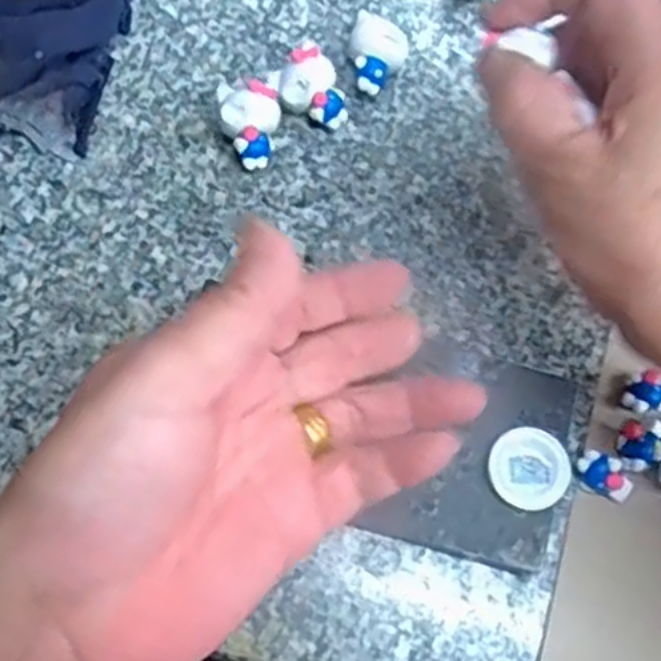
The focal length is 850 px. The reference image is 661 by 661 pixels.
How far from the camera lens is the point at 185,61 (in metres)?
0.38

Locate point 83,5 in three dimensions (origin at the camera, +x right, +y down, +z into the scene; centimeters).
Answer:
(-10.6, -13.9, 36.5)

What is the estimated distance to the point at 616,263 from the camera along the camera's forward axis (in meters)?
0.25

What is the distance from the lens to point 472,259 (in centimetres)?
35.9

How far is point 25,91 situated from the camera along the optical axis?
1.137 ft

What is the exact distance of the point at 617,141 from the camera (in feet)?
0.82

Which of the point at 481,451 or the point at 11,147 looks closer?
the point at 481,451

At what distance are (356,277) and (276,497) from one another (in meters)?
0.08

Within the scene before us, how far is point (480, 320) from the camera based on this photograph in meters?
0.35

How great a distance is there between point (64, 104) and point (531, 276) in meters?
0.21

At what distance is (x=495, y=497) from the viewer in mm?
308

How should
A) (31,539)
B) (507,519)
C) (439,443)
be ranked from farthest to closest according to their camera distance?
(507,519) > (439,443) > (31,539)

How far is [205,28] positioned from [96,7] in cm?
4.8

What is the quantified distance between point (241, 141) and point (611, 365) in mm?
176

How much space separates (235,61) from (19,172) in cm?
10.5

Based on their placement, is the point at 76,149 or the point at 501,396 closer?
the point at 501,396

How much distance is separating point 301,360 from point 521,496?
102 mm

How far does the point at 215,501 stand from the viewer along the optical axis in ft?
0.77

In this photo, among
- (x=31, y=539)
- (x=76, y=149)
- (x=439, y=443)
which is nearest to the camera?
(x=31, y=539)

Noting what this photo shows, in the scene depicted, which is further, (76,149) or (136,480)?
(76,149)

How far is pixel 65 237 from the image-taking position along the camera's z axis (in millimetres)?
349

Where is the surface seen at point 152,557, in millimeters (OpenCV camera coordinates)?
(-43, 55, 204)

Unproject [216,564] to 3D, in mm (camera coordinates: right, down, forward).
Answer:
(-30, 61, 222)
